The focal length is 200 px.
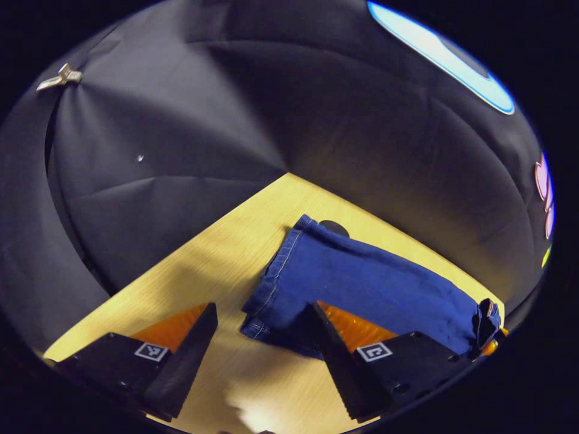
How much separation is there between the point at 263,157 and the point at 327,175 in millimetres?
139

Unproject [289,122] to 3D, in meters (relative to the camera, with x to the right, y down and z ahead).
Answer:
(0.006, -0.195, 0.314)

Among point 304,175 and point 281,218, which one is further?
point 304,175

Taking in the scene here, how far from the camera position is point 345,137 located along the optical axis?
294mm

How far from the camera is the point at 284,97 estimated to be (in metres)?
0.272

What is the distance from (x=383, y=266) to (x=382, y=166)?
0.190m

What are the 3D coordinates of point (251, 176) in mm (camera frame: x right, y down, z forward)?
(-80, -99, 404)

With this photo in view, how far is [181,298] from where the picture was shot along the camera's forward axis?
5.56 inches

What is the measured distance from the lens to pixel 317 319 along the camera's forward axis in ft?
0.425

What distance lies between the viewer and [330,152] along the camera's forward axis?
1.098 ft

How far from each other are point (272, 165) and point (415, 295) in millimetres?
386

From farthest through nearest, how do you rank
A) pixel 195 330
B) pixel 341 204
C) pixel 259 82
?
pixel 341 204 → pixel 259 82 → pixel 195 330

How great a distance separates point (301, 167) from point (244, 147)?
127 mm

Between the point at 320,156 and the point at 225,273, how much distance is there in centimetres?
29.1

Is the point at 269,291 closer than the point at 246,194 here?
Yes

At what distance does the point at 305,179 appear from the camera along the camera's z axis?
426 millimetres

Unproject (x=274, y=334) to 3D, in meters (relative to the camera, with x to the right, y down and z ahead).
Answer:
(-0.010, 0.117, 0.141)

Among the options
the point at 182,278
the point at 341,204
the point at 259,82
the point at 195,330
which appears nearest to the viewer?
the point at 195,330

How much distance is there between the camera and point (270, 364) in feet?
0.386

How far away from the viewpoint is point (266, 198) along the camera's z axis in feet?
1.066

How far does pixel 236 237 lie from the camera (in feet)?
0.751

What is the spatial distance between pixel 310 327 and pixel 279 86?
378 millimetres

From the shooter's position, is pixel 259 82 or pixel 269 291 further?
pixel 259 82
